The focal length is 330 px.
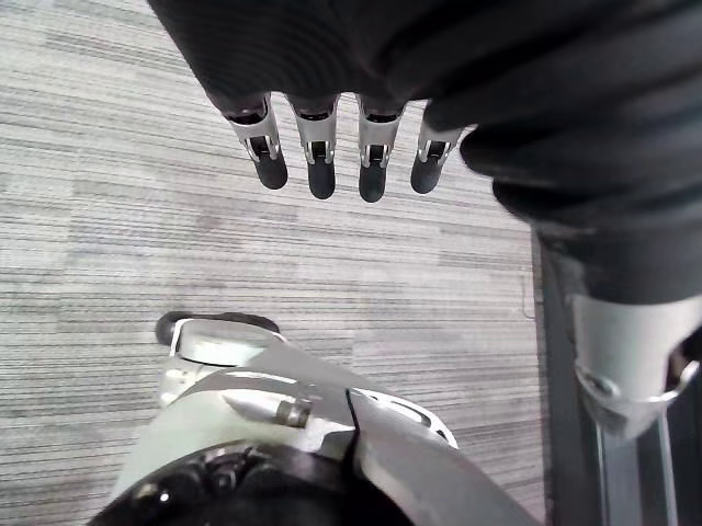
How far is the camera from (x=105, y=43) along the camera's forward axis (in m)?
0.523

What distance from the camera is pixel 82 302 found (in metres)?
0.476

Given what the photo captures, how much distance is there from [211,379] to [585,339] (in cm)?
16.3

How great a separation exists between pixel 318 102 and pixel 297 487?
12.0cm

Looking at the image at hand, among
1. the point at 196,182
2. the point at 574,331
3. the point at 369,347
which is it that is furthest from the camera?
the point at 369,347

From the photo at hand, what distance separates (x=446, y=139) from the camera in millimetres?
125

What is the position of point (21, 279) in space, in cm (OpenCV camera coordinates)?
(-46.6, 1.0, 45.4)

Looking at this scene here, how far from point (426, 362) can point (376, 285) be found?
181 millimetres

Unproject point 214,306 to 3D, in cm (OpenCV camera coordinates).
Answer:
(-23.6, 5.4, 53.7)

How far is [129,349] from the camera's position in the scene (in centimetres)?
49.1

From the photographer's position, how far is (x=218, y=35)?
0.068 metres

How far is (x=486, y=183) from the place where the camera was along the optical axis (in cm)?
75.9

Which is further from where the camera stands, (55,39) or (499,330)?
(499,330)

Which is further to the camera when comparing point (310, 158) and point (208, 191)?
point (208, 191)

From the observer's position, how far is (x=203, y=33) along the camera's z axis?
0.222 ft

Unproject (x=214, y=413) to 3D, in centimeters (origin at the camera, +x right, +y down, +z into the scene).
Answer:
(-5.9, 5.6, 13.4)

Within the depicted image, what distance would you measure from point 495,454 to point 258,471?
0.720m

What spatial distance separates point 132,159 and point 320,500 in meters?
0.594

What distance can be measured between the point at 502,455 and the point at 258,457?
0.731 meters

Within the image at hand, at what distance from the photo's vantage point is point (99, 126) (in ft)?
1.666

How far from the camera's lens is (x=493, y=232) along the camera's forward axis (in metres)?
0.749

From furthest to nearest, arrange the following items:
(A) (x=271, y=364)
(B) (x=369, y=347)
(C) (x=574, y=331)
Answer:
(B) (x=369, y=347) > (A) (x=271, y=364) > (C) (x=574, y=331)

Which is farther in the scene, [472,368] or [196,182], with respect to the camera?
[472,368]
